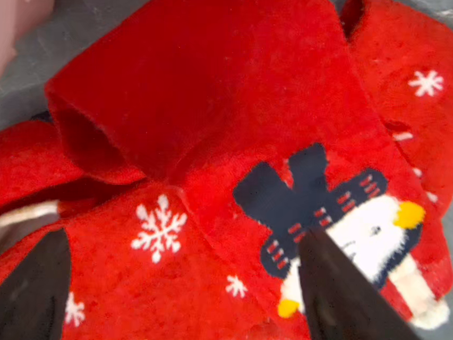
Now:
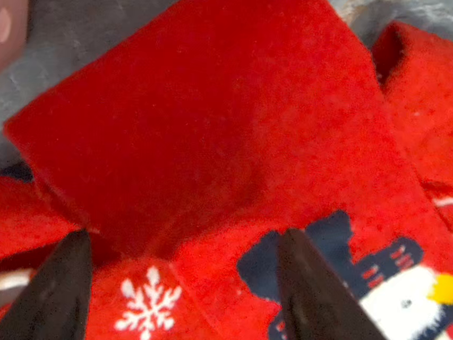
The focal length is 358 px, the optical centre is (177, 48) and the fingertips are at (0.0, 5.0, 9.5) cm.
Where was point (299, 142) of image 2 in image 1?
[281, 84]
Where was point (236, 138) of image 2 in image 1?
[231, 82]
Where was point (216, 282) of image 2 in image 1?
[216, 208]
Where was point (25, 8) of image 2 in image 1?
out of view
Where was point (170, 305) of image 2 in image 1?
[177, 229]
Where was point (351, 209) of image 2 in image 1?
[326, 142]
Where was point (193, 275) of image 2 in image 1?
[197, 202]
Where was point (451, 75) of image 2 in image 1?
[402, 29]
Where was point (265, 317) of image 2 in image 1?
[258, 240]
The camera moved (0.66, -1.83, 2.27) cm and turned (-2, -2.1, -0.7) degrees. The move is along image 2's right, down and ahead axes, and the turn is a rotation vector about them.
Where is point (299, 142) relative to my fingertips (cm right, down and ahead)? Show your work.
In image 1: (281, 84)
Lens distortion: small
With the camera's turn undone = (281, 84) rotated by (2, 2.1, 0.7) degrees = (295, 73)
Disparity in y = 73 - 142 = -69 px
Pixels from centre = 73 - 48 = 25 px
Depth = (focal length * move down - pixels from centre * move ahead) / disparity = (358 * (-1.83) - 25 * 2.27) / (-69) = (-655.14 - 56.75) / (-69) = -711.89 / (-69) = 10.3 cm
Right of the camera ≈ 3.5 cm
Down from the camera ≈ 2.5 cm
From the fingertips = (right, down, depth) - fingertips = (3.5, 2.5, 10.3) - (0.0, 5.0, 9.5) = (3.5, -2.5, 0.8) cm
Is that point where the fingertips would close? no
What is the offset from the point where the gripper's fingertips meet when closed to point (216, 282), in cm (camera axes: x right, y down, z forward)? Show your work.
In image 1: (216, 208)
Lens distortion: small
With the camera's turn undone = (216, 208) rotated by (2, 2.1, 0.7) degrees = (227, 194)
Disparity in y = 194 - 282 = -88 px
Pixels from centre = 194 - 48 = 146 px
Depth = (focal length * move down - pixels from centre * move ahead) / disparity = (358 * (-1.83) - 146 * 2.27) / (-88) = (-655.14 - 331.42) / (-88) = -986.56 / (-88) = 11.2 cm
Right of the camera ≈ 1.2 cm
Down from the camera ≈ 6.8 cm
From the fingertips = (right, down, depth) - fingertips = (1.2, 6.8, 11.2) - (0.0, 5.0, 9.5) = (1.2, 1.8, 1.7) cm
Is that point where the fingertips would close? no
